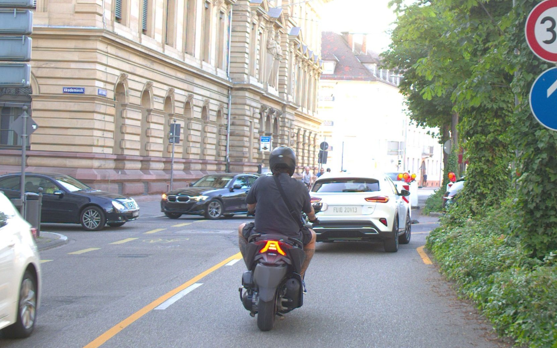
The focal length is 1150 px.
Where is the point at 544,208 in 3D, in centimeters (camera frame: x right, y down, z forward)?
(268, 35, 1161)

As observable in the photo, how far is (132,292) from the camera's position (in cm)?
1419

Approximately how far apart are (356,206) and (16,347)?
11.0m

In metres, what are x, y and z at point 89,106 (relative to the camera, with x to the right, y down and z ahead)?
(-6.15, -2.18, 37.47)

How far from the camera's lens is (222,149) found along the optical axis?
55.5 metres

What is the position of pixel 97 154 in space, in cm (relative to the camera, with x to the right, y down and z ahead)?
(-589, -63, 3746)

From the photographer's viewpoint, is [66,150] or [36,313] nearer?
[36,313]

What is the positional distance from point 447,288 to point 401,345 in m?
4.90

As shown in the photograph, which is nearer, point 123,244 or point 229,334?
point 229,334

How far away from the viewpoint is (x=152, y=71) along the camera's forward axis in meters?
42.7

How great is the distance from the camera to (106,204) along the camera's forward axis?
2818cm

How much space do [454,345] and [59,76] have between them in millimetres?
29423

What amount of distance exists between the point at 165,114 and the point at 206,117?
283 inches

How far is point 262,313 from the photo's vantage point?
10.3 m

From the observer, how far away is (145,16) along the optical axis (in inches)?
1661

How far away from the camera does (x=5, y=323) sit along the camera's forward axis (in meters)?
9.46

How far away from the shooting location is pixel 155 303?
12821mm

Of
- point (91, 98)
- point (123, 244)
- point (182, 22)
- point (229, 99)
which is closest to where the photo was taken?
point (123, 244)

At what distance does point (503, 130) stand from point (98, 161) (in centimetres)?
1981

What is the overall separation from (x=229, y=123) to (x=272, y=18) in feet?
24.1

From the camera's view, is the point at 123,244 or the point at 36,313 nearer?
the point at 36,313

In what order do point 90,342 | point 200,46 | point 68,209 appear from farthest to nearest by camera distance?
point 200,46
point 68,209
point 90,342

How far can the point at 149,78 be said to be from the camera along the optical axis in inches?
1675
